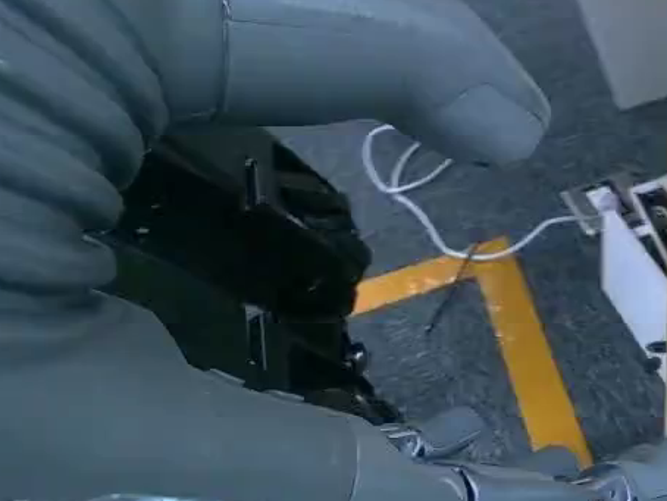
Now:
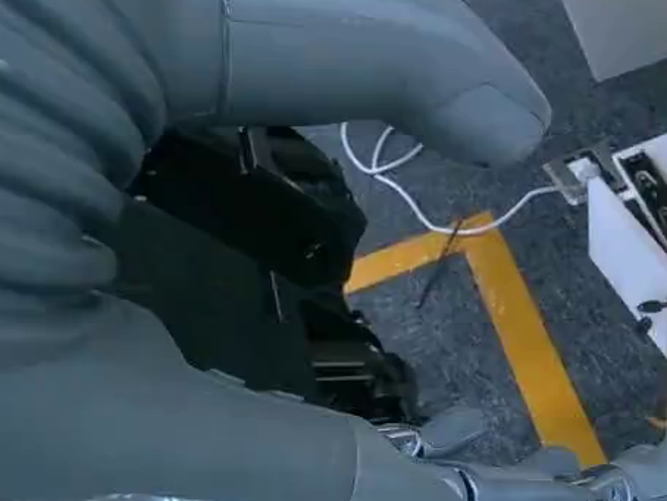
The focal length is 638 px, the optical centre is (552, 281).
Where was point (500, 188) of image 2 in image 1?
[516, 215]
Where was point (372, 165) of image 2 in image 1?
[392, 184]
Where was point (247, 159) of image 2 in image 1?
[250, 196]
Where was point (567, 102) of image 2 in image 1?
[589, 129]
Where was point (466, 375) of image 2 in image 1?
[471, 404]
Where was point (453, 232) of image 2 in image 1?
[467, 257]
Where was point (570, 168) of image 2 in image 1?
[589, 196]
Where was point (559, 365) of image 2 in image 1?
[565, 399]
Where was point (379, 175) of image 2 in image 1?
[399, 195]
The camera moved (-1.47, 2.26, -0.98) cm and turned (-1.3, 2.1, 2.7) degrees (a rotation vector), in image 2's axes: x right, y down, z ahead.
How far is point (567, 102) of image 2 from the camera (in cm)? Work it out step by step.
In image 1: (589, 129)
Lens distortion: small
Corrected for the turn = (589, 129) rotated by (1.3, -2.1, -2.7) degrees = (558, 113)
Parallax in y = 113 − 102 = 11 px
Pixels from centre = 113 − 281 = -168 px
Depth = (focal length × move down − pixels from centre × move ahead) ÷ parallax = (638 × 2.26 − (-168) × (-0.98)) ÷ 11 = (1441.88 − 164.64) ÷ 11 = 1277.24 ÷ 11 = 116.1 cm
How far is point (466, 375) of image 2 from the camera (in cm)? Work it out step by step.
In image 1: (471, 404)
Lens distortion: small
Corrected for the turn = (471, 404) rotated by (1.3, -2.1, -2.7) degrees = (453, 394)
Parallax in y = 394 − 375 = 19 px
Pixels from centre = 394 − 281 = 113 px
Depth = (focal length × move down − pixels from centre × move ahead) ÷ parallax = (638 × 2.26 − 113 × (-0.98)) ÷ 19 = (1441.88 − (-110.74)) ÷ 19 = 1552.62 ÷ 19 = 81.7 cm
